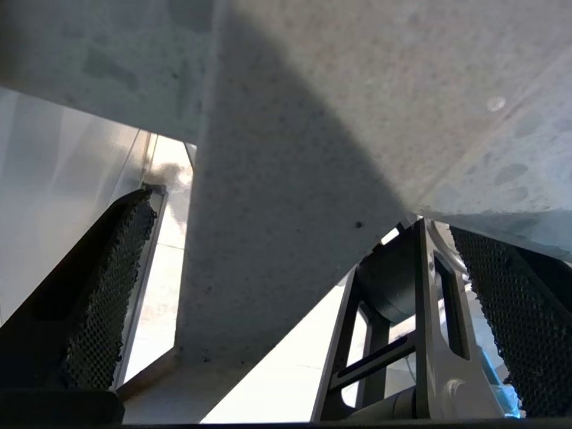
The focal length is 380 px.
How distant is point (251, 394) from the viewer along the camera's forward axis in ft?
6.750

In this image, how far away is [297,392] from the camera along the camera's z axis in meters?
2.047

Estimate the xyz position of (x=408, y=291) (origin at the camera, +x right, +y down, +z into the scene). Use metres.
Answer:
(0.186, 0.119, 0.603)

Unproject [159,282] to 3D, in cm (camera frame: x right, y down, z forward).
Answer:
(-45.1, 24.0, 134.3)

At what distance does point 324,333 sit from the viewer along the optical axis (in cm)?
170.4

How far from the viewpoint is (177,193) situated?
110.8 cm

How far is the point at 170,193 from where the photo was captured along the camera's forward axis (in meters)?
1.115

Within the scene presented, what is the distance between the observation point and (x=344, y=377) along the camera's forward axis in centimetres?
45.5

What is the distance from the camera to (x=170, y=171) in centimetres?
110.9

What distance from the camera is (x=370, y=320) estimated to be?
622 mm

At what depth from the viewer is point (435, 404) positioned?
1.067ft

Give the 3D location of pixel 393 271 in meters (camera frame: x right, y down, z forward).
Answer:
(0.167, 0.089, 0.614)
